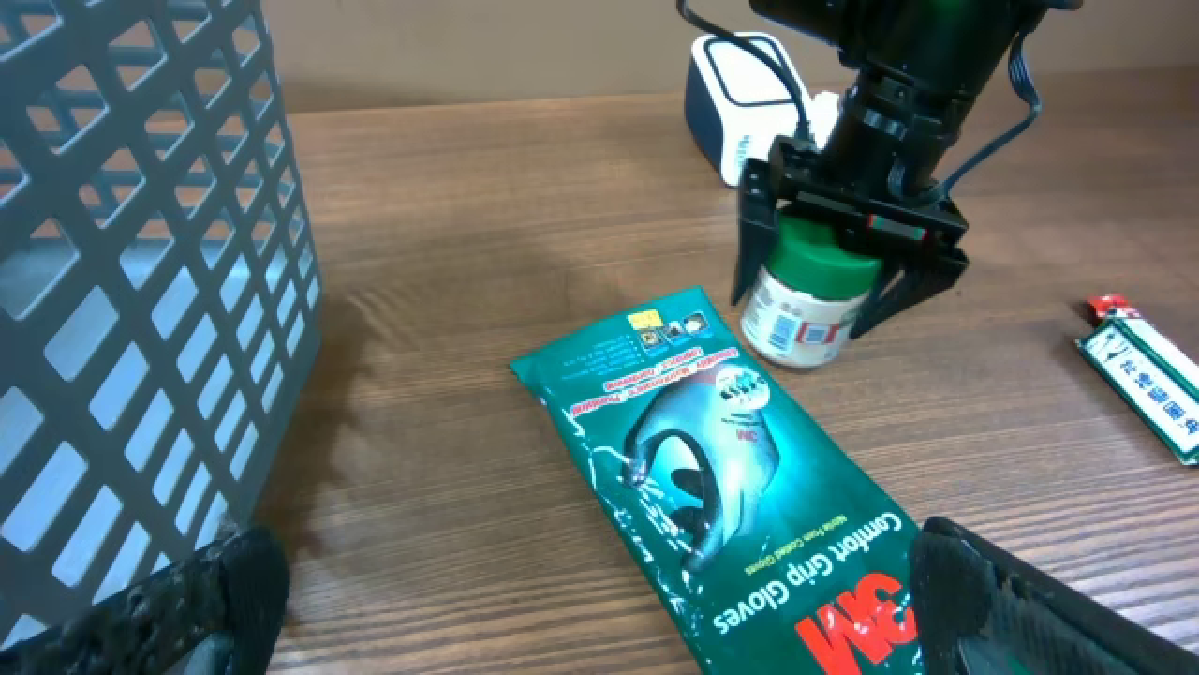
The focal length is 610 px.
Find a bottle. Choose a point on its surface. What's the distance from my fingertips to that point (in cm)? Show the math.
Where the fingertips would meet: at (595, 554), depth ≈ 9.5 cm
Bottle: at (814, 284), depth ≈ 33.6 cm
Ahead = object depth - fingertip depth = 33.6 - 9.5 = 24.1 cm
Right of the fingertips ≈ 11.8 cm
Down from the fingertips ≈ -6.4 cm
Straight-line distance = √(ahead² + right² + down²) = √(24.1² + 11.8² + (-6.4)²) = 27.6 cm
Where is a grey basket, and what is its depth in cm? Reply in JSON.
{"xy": [160, 274], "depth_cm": 19.3}
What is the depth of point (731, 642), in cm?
25.6
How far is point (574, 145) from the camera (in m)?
0.567
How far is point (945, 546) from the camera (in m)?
0.085
